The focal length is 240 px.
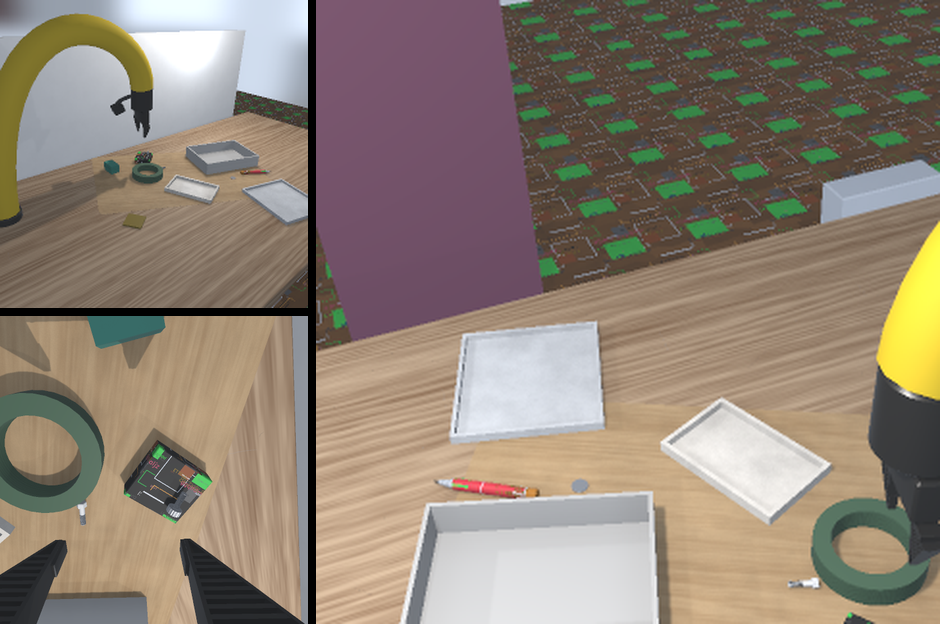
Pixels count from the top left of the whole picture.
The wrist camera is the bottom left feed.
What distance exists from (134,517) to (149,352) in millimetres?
166

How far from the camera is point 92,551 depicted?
27.8 cm

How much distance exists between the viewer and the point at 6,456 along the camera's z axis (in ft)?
0.722

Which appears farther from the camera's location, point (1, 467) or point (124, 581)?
point (124, 581)

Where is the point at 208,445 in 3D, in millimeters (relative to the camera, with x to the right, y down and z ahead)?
(54, -24, 235)

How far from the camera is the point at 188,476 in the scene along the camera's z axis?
0.728 ft

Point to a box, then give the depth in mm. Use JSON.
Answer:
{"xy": [165, 481], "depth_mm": 222}

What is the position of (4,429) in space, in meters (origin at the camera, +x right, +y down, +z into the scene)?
(-0.132, -0.036, 0.203)

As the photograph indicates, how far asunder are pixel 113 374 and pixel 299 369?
317 mm

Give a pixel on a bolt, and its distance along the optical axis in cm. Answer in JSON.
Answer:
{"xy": [175, 506], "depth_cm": 22.4}

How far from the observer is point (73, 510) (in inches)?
9.93

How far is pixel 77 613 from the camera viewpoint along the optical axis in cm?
29.0

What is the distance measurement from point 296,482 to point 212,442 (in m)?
0.109

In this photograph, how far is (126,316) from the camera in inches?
6.23

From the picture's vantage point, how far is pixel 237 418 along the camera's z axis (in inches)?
8.91

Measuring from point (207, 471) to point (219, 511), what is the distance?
55mm

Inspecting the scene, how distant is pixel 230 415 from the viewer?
224 millimetres
